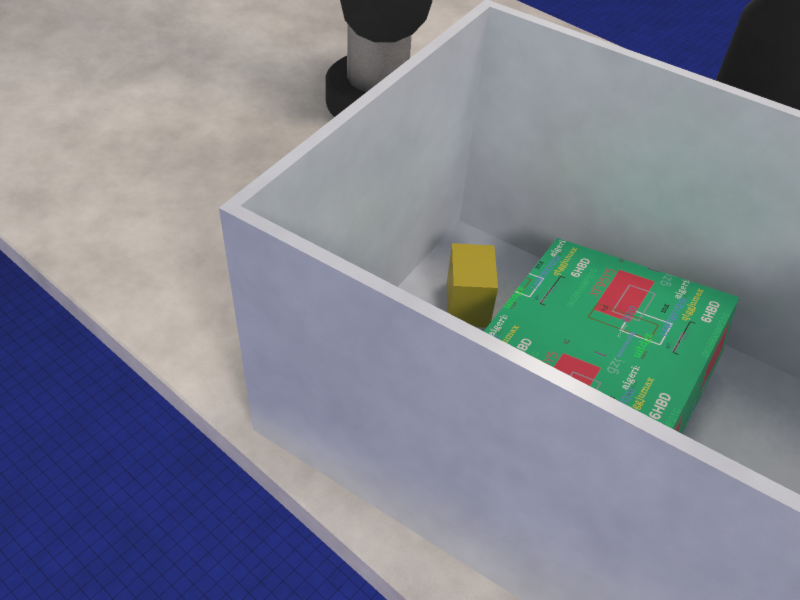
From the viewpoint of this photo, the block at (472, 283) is 64.3 cm away.
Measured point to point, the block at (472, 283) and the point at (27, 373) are 105.3 cm apart.
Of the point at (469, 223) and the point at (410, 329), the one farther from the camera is the point at (469, 223).
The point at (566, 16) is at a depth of 235.9 cm.
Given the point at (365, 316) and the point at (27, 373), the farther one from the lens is the point at (27, 373).
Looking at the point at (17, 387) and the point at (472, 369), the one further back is the point at (17, 387).
